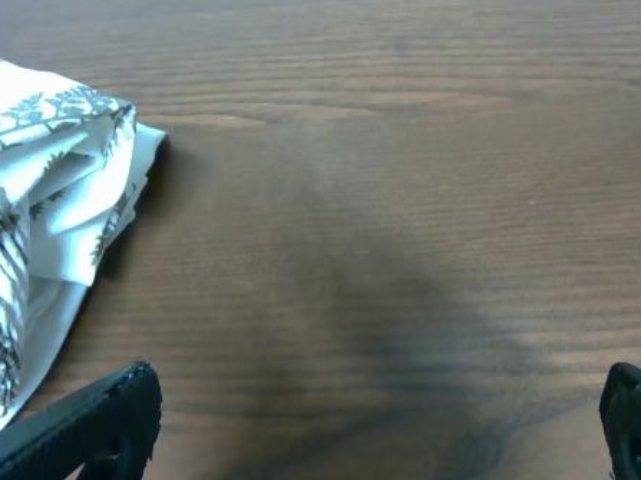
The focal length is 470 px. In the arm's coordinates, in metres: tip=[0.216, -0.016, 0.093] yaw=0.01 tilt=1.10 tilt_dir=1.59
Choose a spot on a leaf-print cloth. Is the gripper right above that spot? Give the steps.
Leaf-print cloth: pixel (33, 149)
Going straight down, the gripper lands at: (376, 471)
Offset right in the picture: about -0.118 m
Offset up in the picture: about 0.086 m
Picture right, in the arm's axes = (cos(yaw), sin(yaw)) = (cos(0.01), sin(0.01)) = (1.000, 0.010)
Picture up, in the arm's axes = (-sin(yaw), cos(yaw)) = (-0.010, 1.000)
Move = offset right * picture right + offset up * picture up = -0.118 * (1.000, 0.010) + 0.086 * (-0.010, 1.000) = (-0.119, 0.085) m
New position = tip + move = (0.216, -0.016) + (-0.119, 0.085) = (0.097, 0.069) m
Length of the move = sqrt((-0.119)^2 + 0.085^2) = 0.146 m
Lined up (within 0.02 m)? 0.146 >= 0.02, so no
